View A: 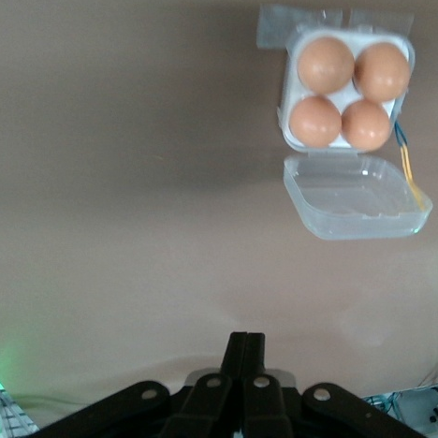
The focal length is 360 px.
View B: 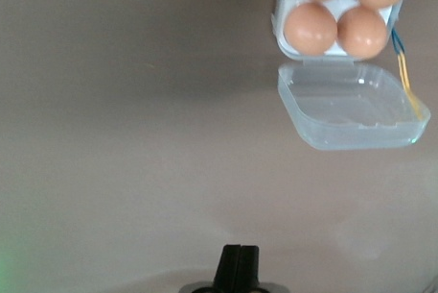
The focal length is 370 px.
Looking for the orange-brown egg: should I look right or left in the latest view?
right
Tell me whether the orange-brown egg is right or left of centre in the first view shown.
right
